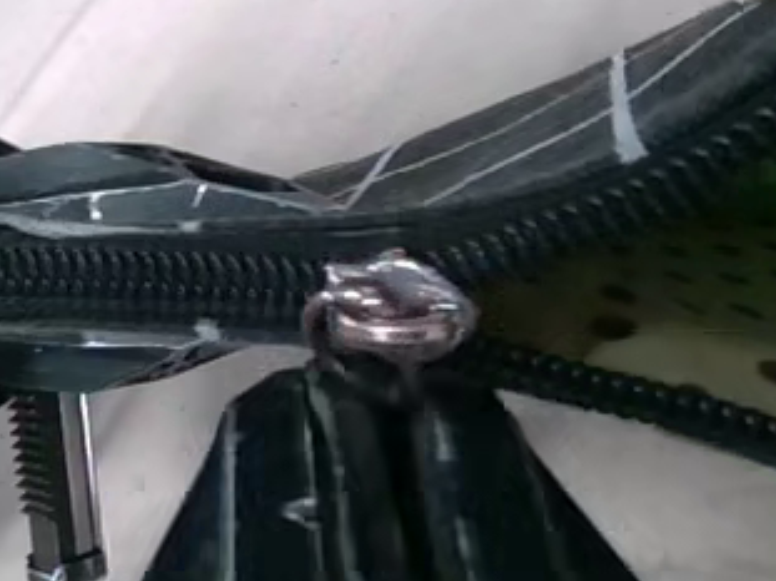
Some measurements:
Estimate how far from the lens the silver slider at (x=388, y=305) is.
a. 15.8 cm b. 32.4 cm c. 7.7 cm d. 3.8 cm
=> c
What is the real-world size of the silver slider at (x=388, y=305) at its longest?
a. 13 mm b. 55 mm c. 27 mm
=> a
